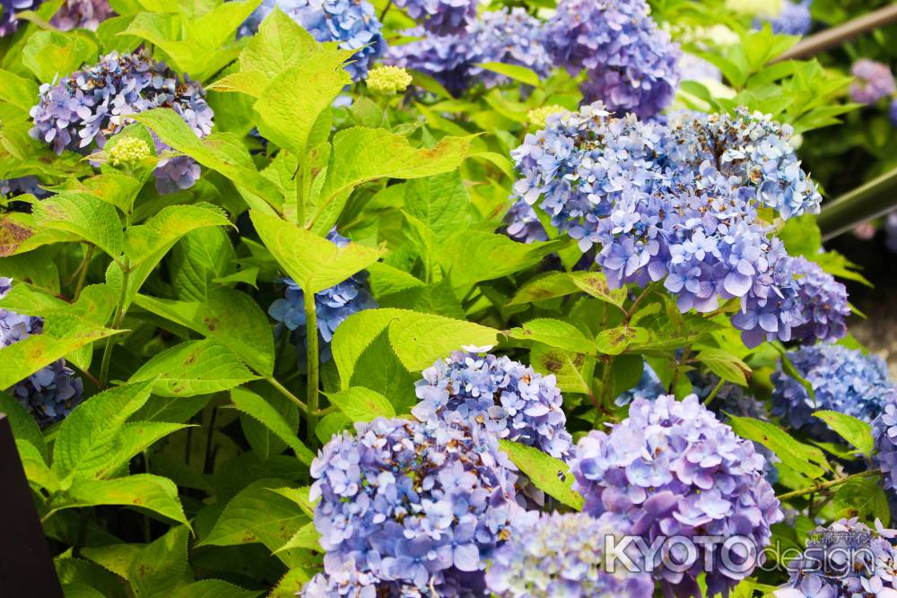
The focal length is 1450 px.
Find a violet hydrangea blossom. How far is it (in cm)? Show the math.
Pixel: (115, 106)
Edge pixels: (39, 100), (212, 120)
Apparent size = √((212 - 39)² + (120 - 100)²) = 174 px
Physical size ≈ 14.7 cm
Distance from the camera = focal length × physical size / apparent size = 1450 × 14.7 / 174 = 122.5 cm
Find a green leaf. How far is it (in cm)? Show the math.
Pixel: (222, 324)
Edge pixels: (138, 295), (273, 343)
Apparent size = √((273 - 138)² + (343 - 295)²) = 143 px
Physical size ≈ 11.5 cm
Distance from the camera = focal length × physical size / apparent size = 1450 × 11.5 / 143 = 116.6 cm
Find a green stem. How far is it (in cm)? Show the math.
Pixel: (311, 365)
Edge pixels: (311, 293), (313, 444)
Apparent size = √((313 - 311)² + (444 - 293)²) = 151 px
Physical size ≈ 11.7 cm
Distance from the camera = focal length × physical size / apparent size = 1450 × 11.7 / 151 = 112.4 cm
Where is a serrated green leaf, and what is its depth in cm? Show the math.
Pixel: (194, 369)
Edge pixels: (131, 377), (256, 376)
Apparent size = √((256 - 131)² + (377 - 376)²) = 125 px
Physical size ≈ 9.4 cm
Distance from the camera = focal length × physical size / apparent size = 1450 × 9.4 / 125 = 109.0 cm
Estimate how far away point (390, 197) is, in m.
1.316
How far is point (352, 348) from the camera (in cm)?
112.4
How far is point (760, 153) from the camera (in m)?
1.242
